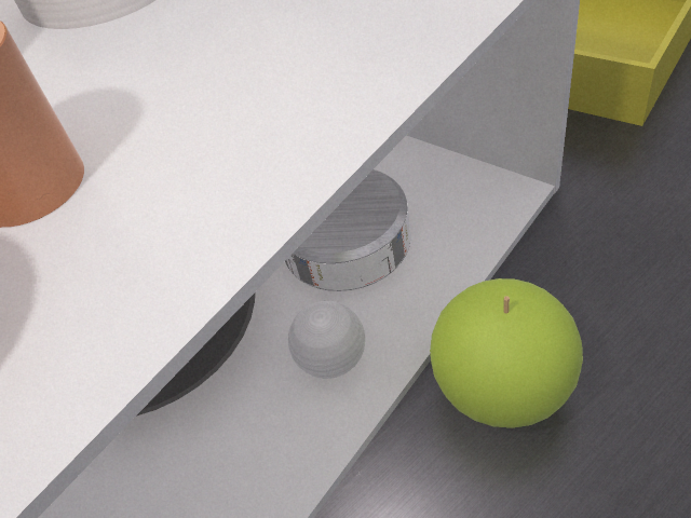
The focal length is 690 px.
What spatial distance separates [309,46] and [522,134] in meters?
0.189

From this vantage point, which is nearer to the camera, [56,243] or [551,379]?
[56,243]

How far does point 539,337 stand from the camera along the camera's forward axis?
0.318 metres

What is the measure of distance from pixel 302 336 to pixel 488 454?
0.372 ft

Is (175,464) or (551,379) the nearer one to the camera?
(551,379)

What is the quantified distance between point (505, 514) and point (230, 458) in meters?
0.144

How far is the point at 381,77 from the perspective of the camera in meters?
0.290

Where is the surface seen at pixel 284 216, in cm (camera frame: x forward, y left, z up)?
(24.3, 2.2, 1.5)

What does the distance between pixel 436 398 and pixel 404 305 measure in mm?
62

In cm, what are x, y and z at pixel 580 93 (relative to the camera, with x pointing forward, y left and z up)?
(50.8, -17.3, 12.2)

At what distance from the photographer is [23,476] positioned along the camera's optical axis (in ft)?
0.625

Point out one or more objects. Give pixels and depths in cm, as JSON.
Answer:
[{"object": "can", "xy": [356, 239], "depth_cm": 40.9}, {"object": "ball", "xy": [326, 339], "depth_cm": 36.0}]

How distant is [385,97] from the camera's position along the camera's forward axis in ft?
0.920

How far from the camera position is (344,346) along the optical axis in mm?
363

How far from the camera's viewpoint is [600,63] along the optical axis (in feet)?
1.580

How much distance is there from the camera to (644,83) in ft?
1.557

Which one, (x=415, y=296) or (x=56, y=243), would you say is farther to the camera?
(x=415, y=296)

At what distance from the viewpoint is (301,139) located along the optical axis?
0.271 metres
